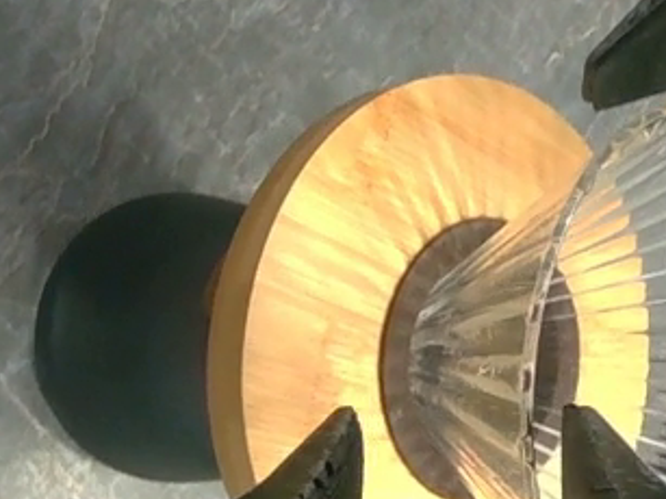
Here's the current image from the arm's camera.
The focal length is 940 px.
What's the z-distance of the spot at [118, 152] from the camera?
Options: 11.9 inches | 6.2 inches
11.9 inches
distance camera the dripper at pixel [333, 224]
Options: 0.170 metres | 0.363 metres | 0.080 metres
0.170 metres
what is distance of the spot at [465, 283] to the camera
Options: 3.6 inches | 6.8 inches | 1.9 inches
6.8 inches
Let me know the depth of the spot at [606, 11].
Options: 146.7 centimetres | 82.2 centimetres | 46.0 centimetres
46.0 centimetres
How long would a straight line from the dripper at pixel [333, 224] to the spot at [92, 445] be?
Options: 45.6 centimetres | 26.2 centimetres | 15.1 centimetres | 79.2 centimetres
15.1 centimetres
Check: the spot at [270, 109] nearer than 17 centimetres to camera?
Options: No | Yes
No
